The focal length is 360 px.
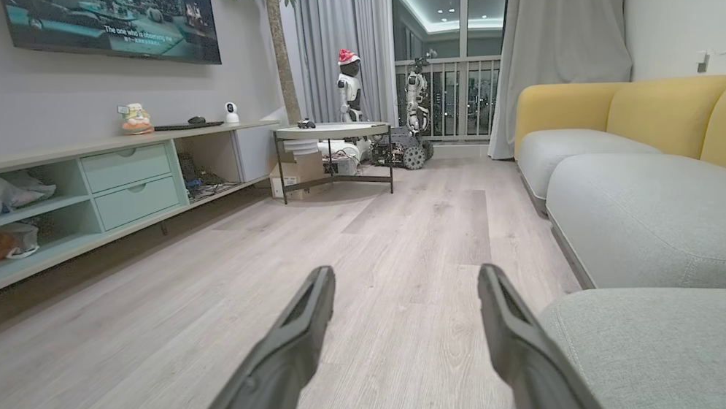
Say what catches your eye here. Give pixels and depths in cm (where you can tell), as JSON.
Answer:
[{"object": "round table", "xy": [335, 133]}, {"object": "seat", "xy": [724, 364], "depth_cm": 30.2}, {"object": "low TV cabinet", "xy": [83, 197], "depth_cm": 147.9}]

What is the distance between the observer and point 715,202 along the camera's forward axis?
75.6cm

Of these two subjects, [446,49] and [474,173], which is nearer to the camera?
[474,173]

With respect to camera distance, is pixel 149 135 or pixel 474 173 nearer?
pixel 149 135

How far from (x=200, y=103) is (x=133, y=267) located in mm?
1224

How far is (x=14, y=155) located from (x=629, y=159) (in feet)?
7.567

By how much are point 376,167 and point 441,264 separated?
2.184 meters

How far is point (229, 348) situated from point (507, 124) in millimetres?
3182

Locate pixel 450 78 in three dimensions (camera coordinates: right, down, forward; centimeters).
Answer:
(93.8, -133.8, 386.7)

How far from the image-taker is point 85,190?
1.481m

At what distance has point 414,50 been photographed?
3.932 meters

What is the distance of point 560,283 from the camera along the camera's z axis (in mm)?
1170

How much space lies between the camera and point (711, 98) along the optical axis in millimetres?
1383

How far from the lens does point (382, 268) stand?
1.416m

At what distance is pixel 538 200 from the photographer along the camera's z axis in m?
1.831

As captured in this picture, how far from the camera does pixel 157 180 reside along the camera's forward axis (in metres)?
1.754

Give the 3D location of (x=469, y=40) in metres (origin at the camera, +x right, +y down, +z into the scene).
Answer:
(1.105, -1.693, 3.740)
